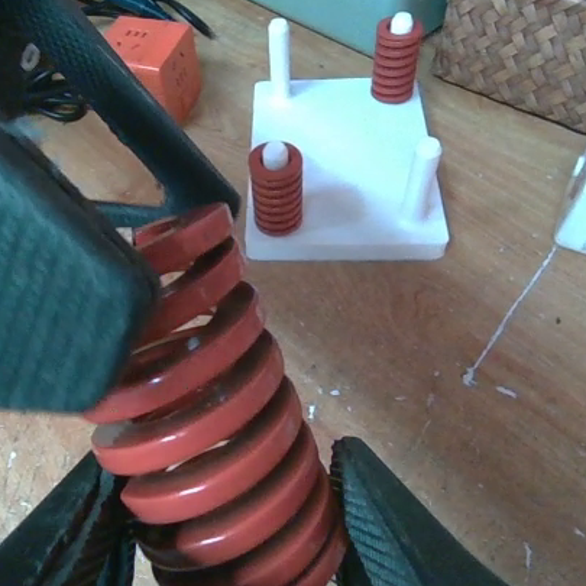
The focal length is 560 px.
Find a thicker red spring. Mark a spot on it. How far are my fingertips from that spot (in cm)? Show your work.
Where the fingertips would meet: pixel (235, 464), depth ≈ 9.6 cm
Thicker red spring: pixel (242, 540), depth ≈ 7.4 cm
Ahead = object depth − fingertip depth = 7.4 − 9.6 = -2.2 cm
Right of the fingertips ≈ 0.1 cm
Down from the fingertips ≈ 0.3 cm
Straight-line distance = √(ahead² + right² + down²) = √((-2.2)² + 0.1² + 0.3²) = 2.2 cm
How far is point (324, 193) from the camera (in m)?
0.357
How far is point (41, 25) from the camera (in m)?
0.108
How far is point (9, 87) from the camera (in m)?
0.120
